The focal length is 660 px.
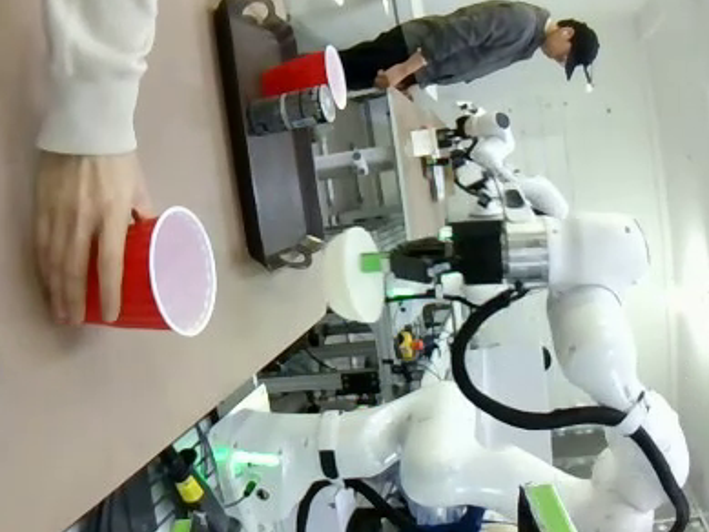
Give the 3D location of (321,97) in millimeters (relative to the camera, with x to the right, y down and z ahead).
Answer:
(-42, -220, 844)

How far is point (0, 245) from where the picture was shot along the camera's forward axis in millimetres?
447

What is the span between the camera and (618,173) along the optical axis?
16.340ft

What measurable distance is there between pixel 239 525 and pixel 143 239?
0.682m

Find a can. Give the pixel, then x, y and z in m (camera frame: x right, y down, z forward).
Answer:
(297,108), at (-0.074, -0.211, 0.864)

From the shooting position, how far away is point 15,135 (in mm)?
467

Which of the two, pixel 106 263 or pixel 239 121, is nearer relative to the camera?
pixel 106 263

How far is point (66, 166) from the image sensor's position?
44.5 centimetres

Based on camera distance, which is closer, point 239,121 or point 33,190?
point 33,190

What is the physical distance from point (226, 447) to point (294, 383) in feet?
5.351

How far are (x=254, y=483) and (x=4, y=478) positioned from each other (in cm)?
63.4

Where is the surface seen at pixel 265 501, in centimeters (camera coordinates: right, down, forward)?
(-14.6, 39.2, 104.3)

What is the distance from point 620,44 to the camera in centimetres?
483.2

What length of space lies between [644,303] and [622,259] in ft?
15.636

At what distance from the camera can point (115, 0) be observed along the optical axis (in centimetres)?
40.5

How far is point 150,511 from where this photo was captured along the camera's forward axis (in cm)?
79.6

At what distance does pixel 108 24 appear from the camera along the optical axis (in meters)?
0.410

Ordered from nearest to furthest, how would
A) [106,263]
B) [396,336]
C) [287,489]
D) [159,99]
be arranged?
[106,263] < [159,99] < [287,489] < [396,336]
